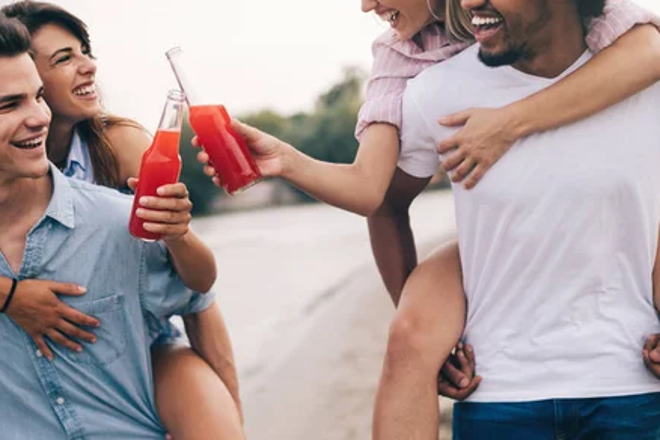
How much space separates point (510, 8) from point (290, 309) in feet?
19.2

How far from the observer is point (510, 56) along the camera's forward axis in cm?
183

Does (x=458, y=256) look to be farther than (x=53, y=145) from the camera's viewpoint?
No

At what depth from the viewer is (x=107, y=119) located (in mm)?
2653

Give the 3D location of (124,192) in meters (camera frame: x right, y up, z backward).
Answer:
(-0.55, 0.07, -2.52)

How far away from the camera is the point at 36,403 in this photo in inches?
84.2

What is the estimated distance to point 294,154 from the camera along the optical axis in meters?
1.89

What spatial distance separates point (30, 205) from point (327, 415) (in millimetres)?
2791

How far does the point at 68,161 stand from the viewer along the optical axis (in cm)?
250

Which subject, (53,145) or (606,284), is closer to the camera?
(606,284)

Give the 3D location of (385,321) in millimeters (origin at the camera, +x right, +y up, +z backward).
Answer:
(324, -599, -5619)

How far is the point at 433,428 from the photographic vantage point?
1910 mm

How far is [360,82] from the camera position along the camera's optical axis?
10.6m

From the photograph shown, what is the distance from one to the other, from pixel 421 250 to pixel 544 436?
5279 millimetres

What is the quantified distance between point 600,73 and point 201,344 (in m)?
1.17

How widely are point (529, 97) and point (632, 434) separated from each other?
27.5 inches

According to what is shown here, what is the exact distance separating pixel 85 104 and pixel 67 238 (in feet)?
1.72

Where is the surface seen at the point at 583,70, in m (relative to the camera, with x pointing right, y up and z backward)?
(0.48, 0.29, -1.82)

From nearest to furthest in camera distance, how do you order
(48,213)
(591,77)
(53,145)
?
(591,77) < (48,213) < (53,145)

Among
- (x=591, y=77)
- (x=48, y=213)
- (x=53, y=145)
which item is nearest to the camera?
(x=591, y=77)

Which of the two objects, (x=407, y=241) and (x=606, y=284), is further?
(x=407, y=241)

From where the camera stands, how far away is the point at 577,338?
6.11 ft

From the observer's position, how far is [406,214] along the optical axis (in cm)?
220
